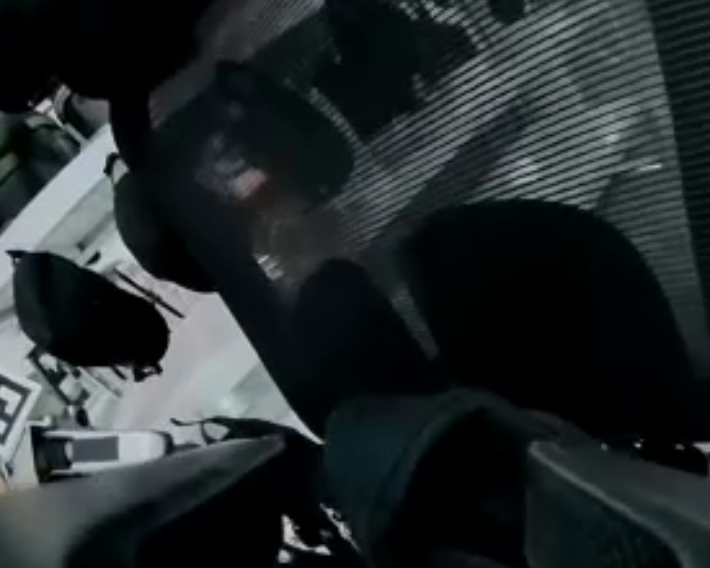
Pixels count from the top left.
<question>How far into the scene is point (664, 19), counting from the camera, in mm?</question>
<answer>~110 mm.</answer>
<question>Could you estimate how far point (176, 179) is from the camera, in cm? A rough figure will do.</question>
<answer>~37 cm.</answer>
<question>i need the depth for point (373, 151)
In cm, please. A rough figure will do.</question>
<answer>~23 cm.</answer>
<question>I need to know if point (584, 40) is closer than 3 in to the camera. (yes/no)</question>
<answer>No.</answer>
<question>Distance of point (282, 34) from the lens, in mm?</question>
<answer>~231 mm.</answer>
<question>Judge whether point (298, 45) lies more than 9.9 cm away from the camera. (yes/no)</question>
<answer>Yes.</answer>
